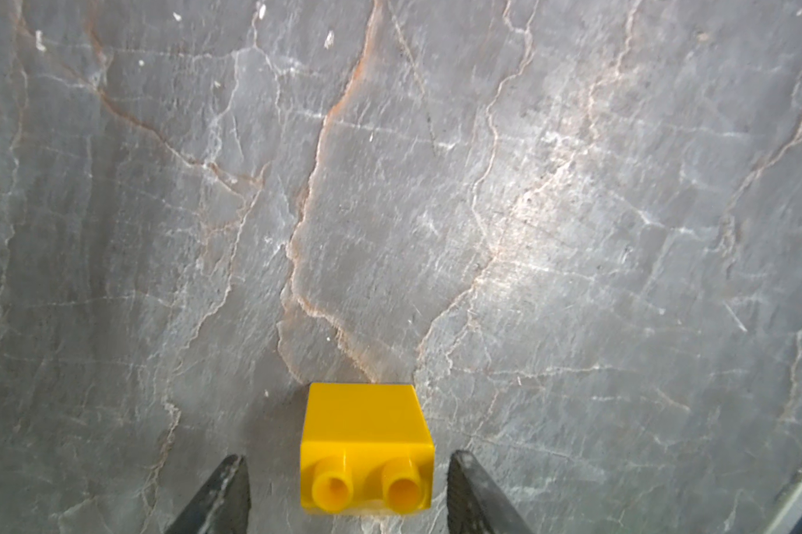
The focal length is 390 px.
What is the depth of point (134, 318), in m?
0.114
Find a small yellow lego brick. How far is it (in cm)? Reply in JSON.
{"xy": [363, 448], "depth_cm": 8.8}
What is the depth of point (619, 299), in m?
0.115
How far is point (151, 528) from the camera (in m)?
0.124
